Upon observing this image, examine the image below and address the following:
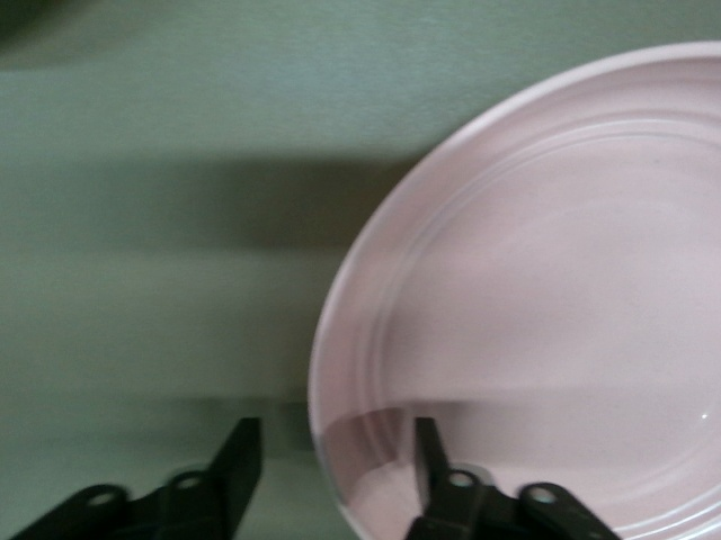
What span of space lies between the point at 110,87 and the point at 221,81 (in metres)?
0.031

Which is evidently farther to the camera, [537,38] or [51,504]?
[51,504]

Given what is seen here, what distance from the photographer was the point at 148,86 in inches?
4.79

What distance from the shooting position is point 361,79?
4.80 inches

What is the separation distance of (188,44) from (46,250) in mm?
78

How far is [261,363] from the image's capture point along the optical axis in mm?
149

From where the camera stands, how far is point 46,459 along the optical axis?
0.161 meters

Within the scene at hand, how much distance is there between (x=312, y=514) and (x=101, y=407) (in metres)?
0.088

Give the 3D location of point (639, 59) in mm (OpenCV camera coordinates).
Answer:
(72, -57, 114)

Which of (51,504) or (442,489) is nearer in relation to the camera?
(442,489)

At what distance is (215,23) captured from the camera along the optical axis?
0.117 metres

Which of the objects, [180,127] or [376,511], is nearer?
[180,127]

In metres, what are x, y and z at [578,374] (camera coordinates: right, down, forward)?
(0.074, 0.034, 0.150)

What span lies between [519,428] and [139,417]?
0.449ft

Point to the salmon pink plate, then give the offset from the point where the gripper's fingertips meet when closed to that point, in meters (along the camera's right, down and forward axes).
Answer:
[542, 291], offset (0.068, -0.057, -0.024)

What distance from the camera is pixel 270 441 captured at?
6.28 inches

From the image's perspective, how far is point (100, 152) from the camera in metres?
0.127

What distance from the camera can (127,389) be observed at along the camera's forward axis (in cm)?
15.2
